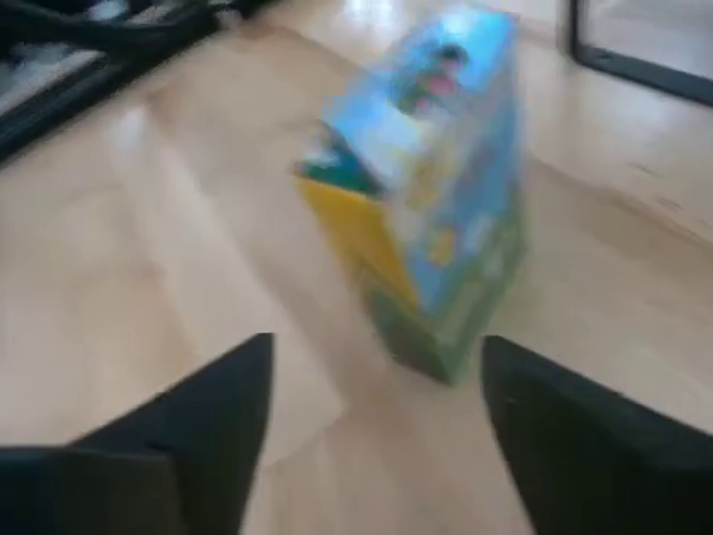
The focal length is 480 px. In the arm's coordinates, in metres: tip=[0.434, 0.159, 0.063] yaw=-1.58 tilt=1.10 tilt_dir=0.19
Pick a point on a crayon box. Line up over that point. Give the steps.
Crayon box: pixel (427, 201)
Spot straight below the gripper: (449, 456)
Offset right in the picture ~ 0.015 m (as if seen from straight overhead; perspective puts the point's pixel left of the landing spot)
Offset up in the picture ~ 0.035 m
Picture right, in the arm's axes = (cos(yaw), sin(yaw)) = (cos(-1.58), sin(-1.58)) = (-0.009, -1.000)
Picture up, in the arm's axes = (-sin(yaw), cos(yaw)) = (1.000, -0.009)
Move = offset right * picture right + offset up * picture up = 0.015 * (-0.009, -1.000) + 0.035 * (1.000, -0.009) = (0.035, -0.015) m
Target = tip + move = (0.434, 0.159) + (0.035, -0.015) = (0.469, 0.144) m
Distance to move = sqrt(0.035**2 + (-0.015)**2) = 0.038 m
Already lined up (within 0.02 m)? 0.038 >= 0.02, so no
